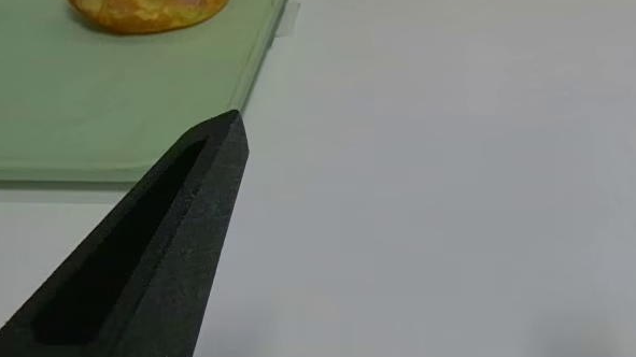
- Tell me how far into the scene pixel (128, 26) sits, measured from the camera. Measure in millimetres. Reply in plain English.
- Close to 351 millimetres.
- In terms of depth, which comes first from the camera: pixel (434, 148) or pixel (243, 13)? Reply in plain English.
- Pixel (434, 148), it seems.
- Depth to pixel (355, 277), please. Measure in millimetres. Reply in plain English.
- Pixel (355, 277) sits about 233 millimetres away.
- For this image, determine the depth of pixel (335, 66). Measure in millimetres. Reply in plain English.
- It's about 323 millimetres away.
